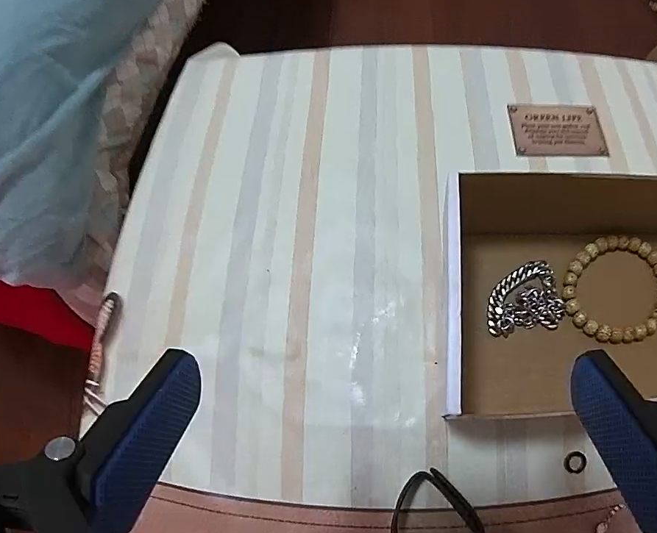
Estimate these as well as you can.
Input: What's the extra depth of the spot at pixel (413,36) beyond the spot at pixel (534,90)? Measure in centimetres. Roughly is fine. Number only.
Output: 64
Input: The spot at pixel (176,145) is how far from the camera? Measure in centimetres. Roughly is fine. Number only.
Output: 35
Input: Is the spot at pixel (435,192) less than 60 centimetres away from where the picture was taken?
Output: Yes
Input: What is the distance between the camera and the spot at pixel (599,362)? Measure in centimetres. Roughly is fine. Number only.
Output: 9
